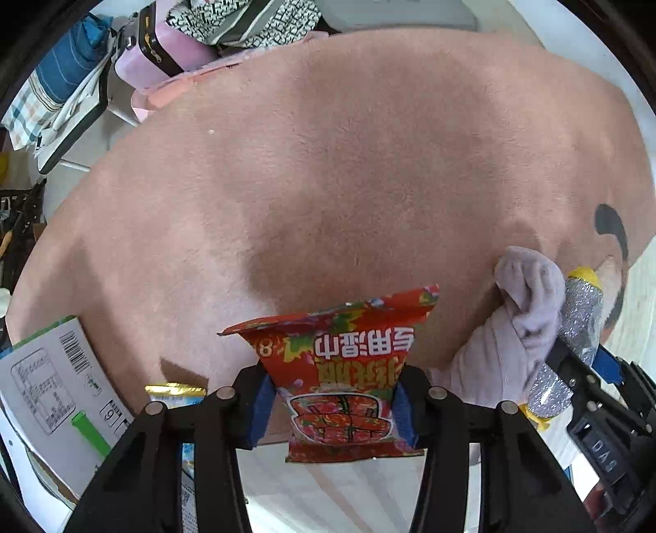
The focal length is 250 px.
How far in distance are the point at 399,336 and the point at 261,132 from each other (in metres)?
0.12

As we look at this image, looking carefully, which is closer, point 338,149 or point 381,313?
point 381,313

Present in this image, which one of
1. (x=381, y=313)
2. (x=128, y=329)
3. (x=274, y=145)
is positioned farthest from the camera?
(x=128, y=329)

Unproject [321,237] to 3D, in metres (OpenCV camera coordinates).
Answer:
(-0.004, -0.022, 0.134)

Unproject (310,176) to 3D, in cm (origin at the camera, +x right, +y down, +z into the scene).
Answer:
(-1.0, -5.5, 12.7)

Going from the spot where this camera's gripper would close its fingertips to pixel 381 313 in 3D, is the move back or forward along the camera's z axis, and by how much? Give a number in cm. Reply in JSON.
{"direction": "back", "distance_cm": 4.8}

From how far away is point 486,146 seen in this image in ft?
0.40

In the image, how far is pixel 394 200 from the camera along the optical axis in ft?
0.43

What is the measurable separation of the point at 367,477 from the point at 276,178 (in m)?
0.25

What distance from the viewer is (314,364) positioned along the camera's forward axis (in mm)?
88

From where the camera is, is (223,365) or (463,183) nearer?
(463,183)

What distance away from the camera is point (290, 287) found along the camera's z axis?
0.457 feet

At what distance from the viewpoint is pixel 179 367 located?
15.0cm

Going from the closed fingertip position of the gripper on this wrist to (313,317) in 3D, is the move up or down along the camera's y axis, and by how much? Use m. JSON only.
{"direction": "up", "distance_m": 0.022}

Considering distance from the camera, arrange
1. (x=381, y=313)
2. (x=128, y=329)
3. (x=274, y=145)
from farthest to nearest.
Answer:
1. (x=128, y=329)
2. (x=274, y=145)
3. (x=381, y=313)

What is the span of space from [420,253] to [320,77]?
0.397ft

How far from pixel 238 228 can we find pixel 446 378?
6.15 inches

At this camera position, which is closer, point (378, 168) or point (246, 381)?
point (246, 381)

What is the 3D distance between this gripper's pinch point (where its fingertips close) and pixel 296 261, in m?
0.05

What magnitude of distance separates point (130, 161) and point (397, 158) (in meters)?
0.17

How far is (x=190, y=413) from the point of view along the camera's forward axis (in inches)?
2.69

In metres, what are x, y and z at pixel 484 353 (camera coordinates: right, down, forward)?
(0.089, 0.043, 0.121)

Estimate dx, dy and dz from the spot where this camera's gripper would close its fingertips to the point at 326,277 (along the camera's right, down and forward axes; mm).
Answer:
(-1, -35, 8)

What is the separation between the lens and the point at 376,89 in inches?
4.55

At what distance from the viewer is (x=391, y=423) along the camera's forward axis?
0.312ft

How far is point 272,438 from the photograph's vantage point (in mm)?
163
